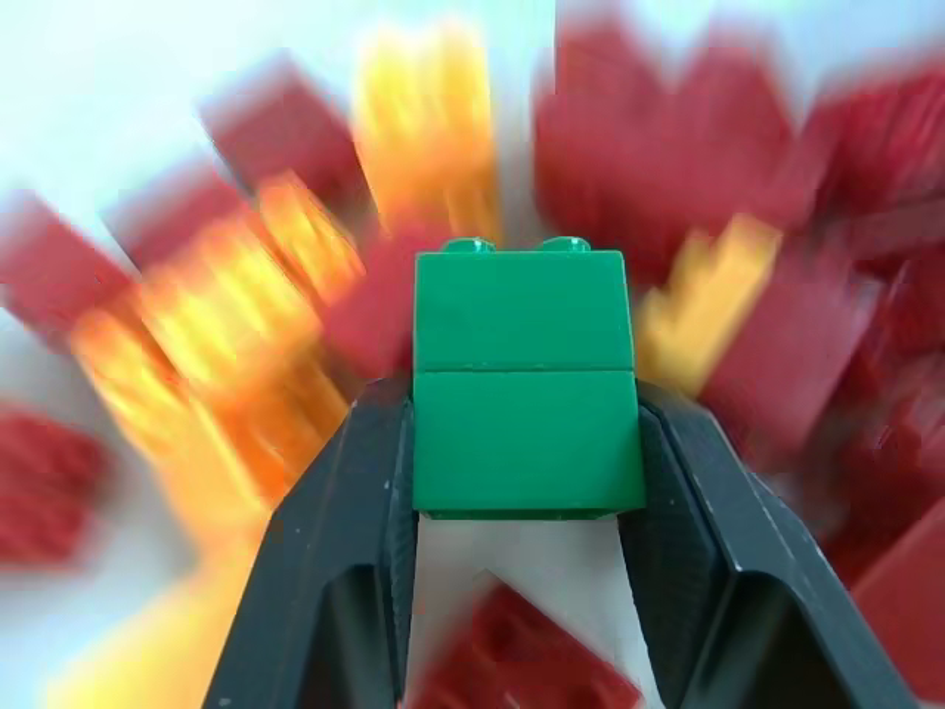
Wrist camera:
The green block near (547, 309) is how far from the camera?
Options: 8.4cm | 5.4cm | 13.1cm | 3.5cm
8.4cm
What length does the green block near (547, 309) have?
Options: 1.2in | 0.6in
1.2in
